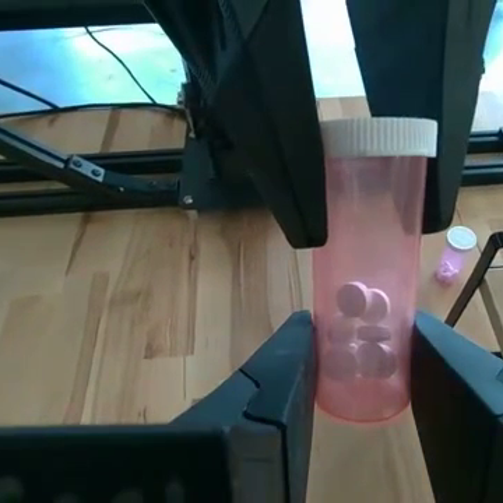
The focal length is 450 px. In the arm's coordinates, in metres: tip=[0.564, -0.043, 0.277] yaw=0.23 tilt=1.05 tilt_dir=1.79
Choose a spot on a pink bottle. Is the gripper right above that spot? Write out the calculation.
Pink bottle: at (363, 315)
Where the gripper would land: (363, 327)
Error right in the image ≈ -0.002 m
Error up in the image ≈ -0.007 m, ignoring height (the point only appears above the landing spot because of the viewpoint)
Image right, in the arm's axes = (cos(yaw), sin(yaw)) = (cos(0.23), sin(0.23)) = (0.974, 0.228)
Image up, in the arm's axes = (-sin(yaw), cos(yaw)) = (-0.228, 0.974)
Move = error right · image right + error up · image up = -0.002 · (0.974, 0.228) + (-0.007) · (-0.228, 0.974) = (0.000, -0.007) m
Target = tip + move = (0.564, -0.043) + (0.000, -0.007) = (0.564, -0.050) m
Distance to move = √(0.000² + (-0.007)²) = 0.007 m
Lined up (within 0.02 m)? 0.007 < 0.02, so yes
